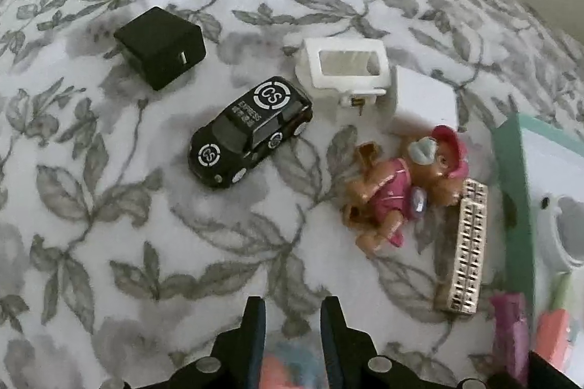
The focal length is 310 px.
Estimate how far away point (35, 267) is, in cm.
13.8
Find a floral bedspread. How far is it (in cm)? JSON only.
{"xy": [57, 252], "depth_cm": 14.2}
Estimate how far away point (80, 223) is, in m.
0.147
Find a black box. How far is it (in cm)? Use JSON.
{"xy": [162, 45], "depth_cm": 14.6}
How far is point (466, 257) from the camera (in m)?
0.152
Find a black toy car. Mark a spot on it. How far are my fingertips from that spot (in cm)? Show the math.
Where the fingertips would meet: pixel (289, 308), depth ≈ 13.1 cm
Black toy car: pixel (272, 111), depth ≈ 14.5 cm
Ahead = object depth - fingertip depth = 14.5 - 13.1 = 1.4 cm
Right of the fingertips ≈ -0.8 cm
Down from the fingertips ≈ -9.1 cm
Straight-line distance = sqrt(ahead^2 + right^2 + down^2) = sqrt(1.4^2 + (-0.8)^2 + (-9.1)^2) = 9.2 cm
